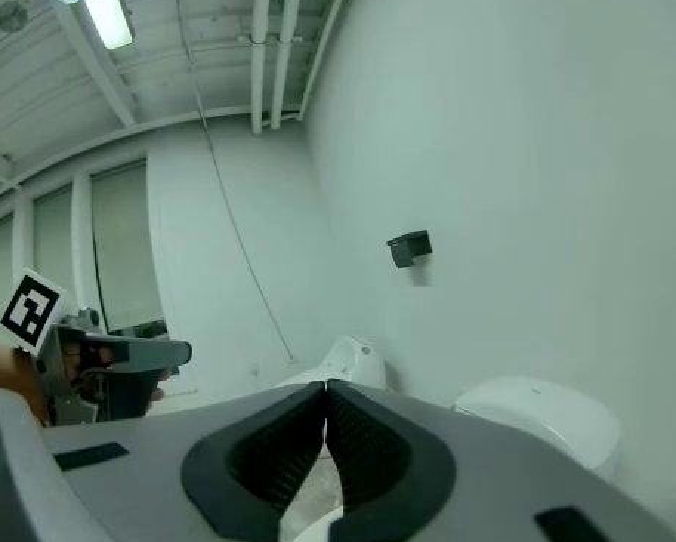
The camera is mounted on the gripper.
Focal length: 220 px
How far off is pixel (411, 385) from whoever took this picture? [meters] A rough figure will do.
roughly 1.24m
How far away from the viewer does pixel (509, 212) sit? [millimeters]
roughly 562mm
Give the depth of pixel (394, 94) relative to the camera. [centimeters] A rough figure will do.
roughly 85cm
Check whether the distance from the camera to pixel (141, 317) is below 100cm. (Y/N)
N
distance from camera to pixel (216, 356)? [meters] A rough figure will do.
roughly 1.63m
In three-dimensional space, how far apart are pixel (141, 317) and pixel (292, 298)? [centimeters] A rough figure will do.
roughly 142cm
